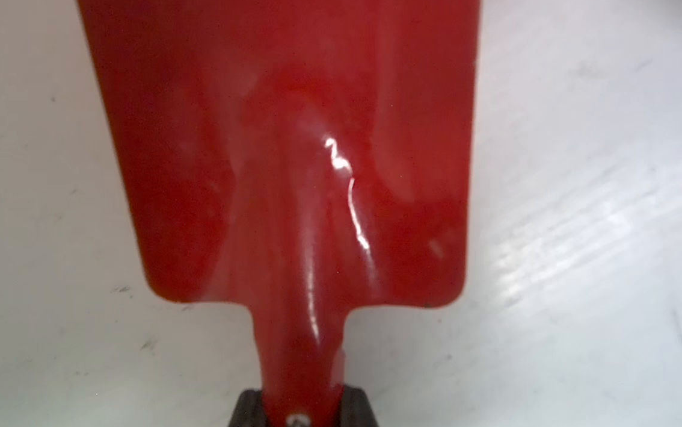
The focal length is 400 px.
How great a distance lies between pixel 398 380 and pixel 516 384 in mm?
27

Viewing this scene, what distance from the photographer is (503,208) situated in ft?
0.297

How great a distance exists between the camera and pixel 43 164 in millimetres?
102

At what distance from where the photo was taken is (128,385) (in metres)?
0.118

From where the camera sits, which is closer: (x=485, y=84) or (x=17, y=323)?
(x=485, y=84)

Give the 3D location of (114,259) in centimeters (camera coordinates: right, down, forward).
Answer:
(-6.2, 1.2, 10.7)

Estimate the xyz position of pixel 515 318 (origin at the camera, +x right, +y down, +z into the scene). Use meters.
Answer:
(0.039, 0.022, 0.097)

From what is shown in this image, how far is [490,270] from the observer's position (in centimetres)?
9.5

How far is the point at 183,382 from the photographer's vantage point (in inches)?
4.54

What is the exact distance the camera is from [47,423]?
0.126 metres

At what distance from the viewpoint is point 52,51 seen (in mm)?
94

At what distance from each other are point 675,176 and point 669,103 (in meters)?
0.013

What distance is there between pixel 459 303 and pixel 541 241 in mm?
22

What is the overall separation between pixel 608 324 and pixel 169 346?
0.108 metres

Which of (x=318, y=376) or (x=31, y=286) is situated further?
(x=31, y=286)

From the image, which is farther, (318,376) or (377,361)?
(377,361)

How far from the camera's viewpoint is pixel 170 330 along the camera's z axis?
4.39 inches
